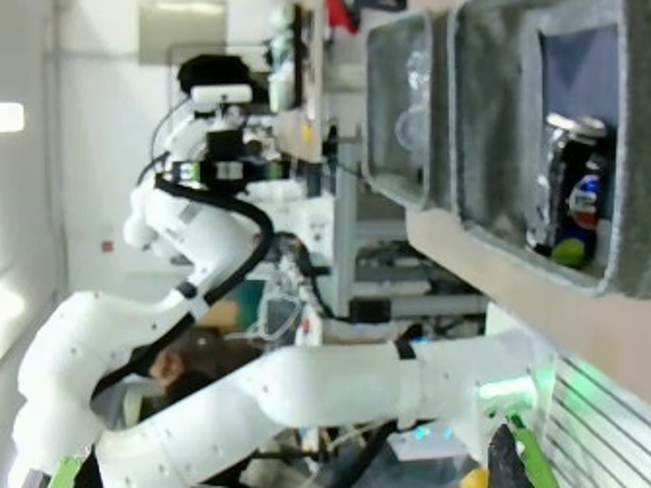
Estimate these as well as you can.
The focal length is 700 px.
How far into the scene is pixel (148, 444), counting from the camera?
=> 0.887 metres.
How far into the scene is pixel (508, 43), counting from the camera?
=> 0.653 metres.
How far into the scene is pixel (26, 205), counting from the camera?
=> 4.750 metres.
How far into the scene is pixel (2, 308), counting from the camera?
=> 4.161 metres.
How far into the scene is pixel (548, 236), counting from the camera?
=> 0.548 metres.
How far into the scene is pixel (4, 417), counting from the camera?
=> 4.025 metres.
